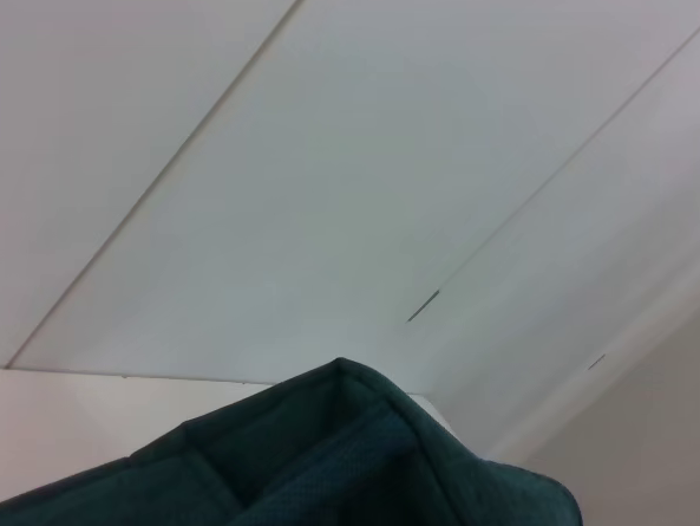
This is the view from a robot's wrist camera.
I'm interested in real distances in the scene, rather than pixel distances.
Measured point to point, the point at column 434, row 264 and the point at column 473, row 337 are 23.2cm apart.
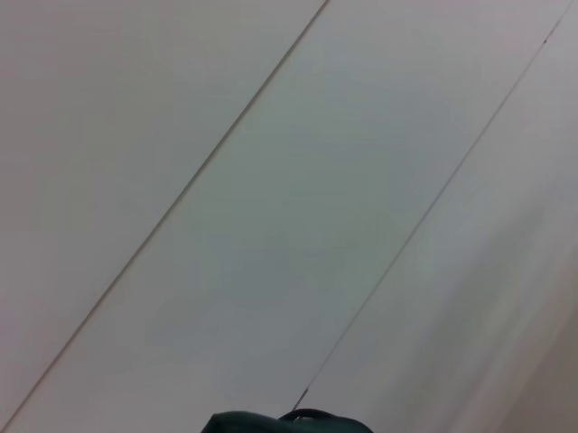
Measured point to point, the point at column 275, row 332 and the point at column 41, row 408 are 25.8cm apart.
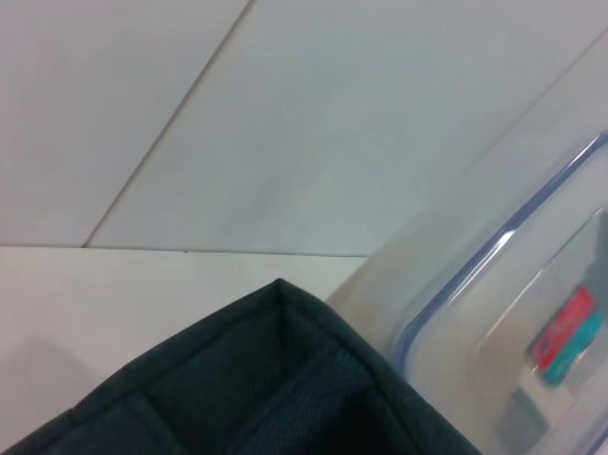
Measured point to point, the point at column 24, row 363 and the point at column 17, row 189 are 10.0cm apart.
